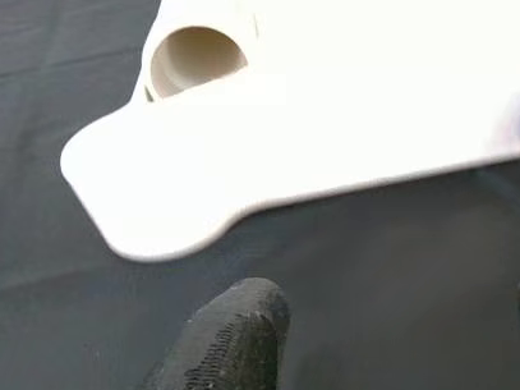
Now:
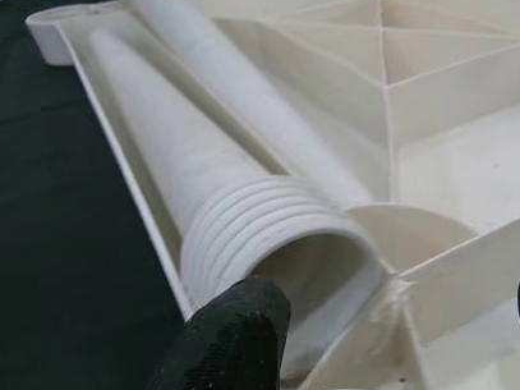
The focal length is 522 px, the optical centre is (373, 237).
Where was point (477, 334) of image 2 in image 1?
out of view
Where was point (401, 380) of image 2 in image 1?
out of view
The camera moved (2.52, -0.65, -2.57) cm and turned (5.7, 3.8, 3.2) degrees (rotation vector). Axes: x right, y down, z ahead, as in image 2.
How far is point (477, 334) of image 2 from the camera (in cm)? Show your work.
In image 1: out of view, so can't triangulate
Depth by eye ≈ 17.3 cm
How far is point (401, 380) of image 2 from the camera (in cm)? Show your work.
In image 1: out of view, so can't triangulate
Depth by eye ≈ 15.2 cm
